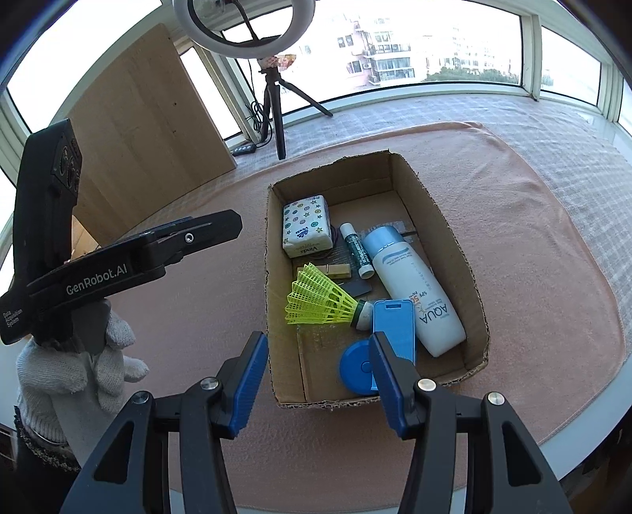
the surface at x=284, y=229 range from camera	282 mm
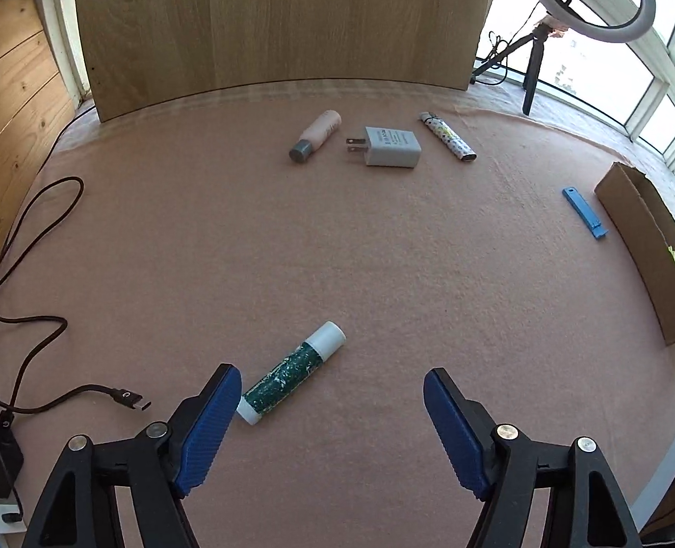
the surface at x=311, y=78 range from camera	345 mm
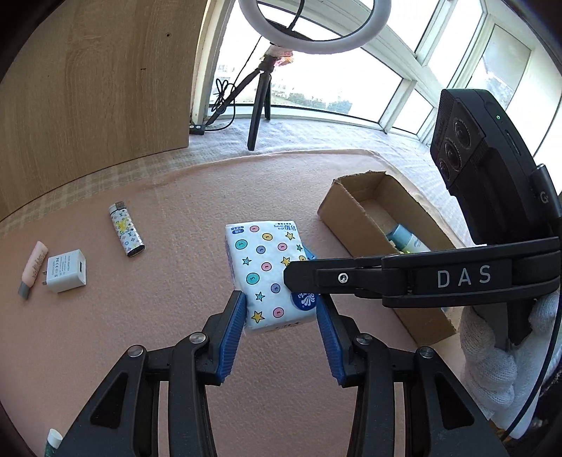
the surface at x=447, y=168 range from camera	97 mm
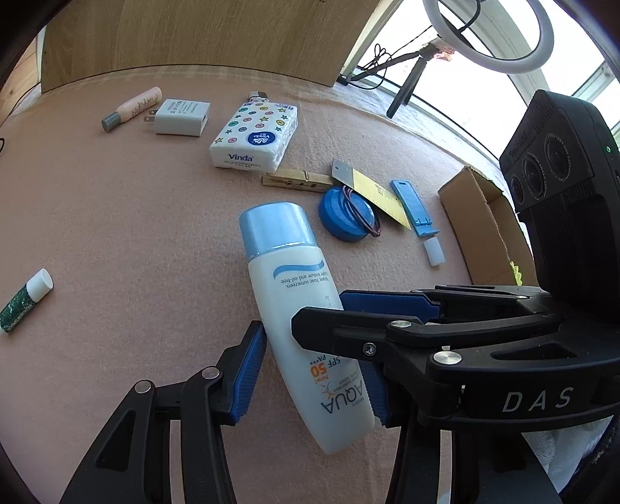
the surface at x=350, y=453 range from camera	125 mm
